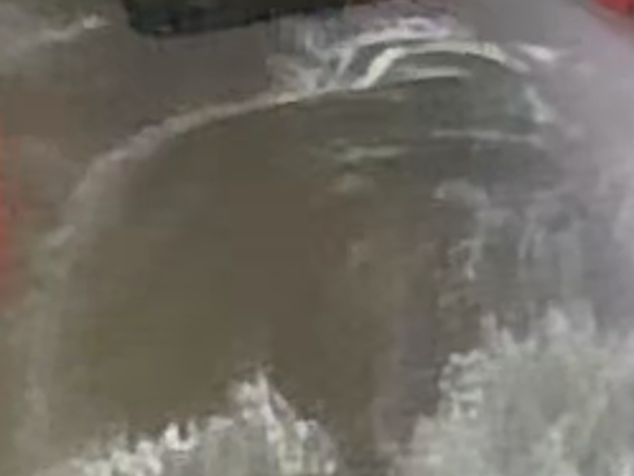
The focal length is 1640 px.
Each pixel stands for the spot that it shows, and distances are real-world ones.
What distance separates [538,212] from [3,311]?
355 millimetres

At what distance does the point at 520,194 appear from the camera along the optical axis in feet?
3.582

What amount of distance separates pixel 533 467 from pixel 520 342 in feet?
0.340

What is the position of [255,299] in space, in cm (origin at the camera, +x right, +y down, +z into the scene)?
(-3.7, 3.7, 99.0)

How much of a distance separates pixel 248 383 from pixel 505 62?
1.410 ft

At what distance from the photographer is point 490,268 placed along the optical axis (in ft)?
3.374

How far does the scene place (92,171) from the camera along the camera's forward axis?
1.074 meters

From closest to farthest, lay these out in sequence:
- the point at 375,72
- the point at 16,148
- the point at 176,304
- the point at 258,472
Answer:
the point at 258,472, the point at 176,304, the point at 16,148, the point at 375,72

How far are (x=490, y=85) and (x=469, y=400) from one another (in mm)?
352

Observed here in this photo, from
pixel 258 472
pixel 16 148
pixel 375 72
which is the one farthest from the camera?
pixel 375 72

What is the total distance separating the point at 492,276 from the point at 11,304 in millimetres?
295

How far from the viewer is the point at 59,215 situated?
1.025 meters

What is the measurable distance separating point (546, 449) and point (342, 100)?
1.195 ft

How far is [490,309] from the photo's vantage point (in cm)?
99.5

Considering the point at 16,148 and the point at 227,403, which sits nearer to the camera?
the point at 227,403

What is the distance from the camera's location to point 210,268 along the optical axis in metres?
1.004

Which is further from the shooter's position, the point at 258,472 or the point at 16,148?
the point at 16,148

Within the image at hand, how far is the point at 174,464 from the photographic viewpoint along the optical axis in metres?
0.878

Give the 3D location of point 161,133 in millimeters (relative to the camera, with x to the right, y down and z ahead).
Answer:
(-107, -72, 1125)

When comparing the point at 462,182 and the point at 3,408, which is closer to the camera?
the point at 3,408

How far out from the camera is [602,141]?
3.778ft

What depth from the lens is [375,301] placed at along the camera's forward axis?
0.994 meters

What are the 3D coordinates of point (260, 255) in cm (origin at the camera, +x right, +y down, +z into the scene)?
(-3.5, 1.1, 101.7)
